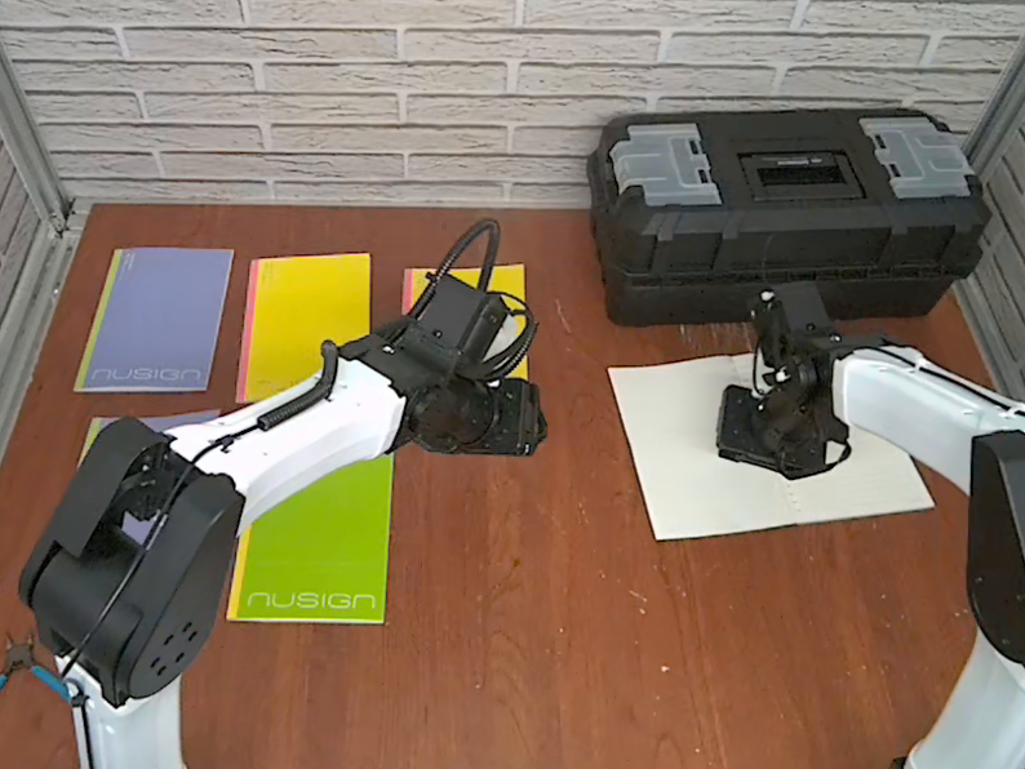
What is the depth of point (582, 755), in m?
0.82
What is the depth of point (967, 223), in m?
1.00
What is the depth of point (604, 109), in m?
1.16
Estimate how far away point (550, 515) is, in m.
0.96
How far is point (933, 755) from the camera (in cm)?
64.7
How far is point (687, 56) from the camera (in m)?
1.10
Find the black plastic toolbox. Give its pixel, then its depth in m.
(700, 214), 0.995 m
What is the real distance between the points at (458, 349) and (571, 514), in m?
0.32
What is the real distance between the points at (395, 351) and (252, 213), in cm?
60.2
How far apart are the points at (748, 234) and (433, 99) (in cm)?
41.2
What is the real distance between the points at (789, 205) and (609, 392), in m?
0.28
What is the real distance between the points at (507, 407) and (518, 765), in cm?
31.3
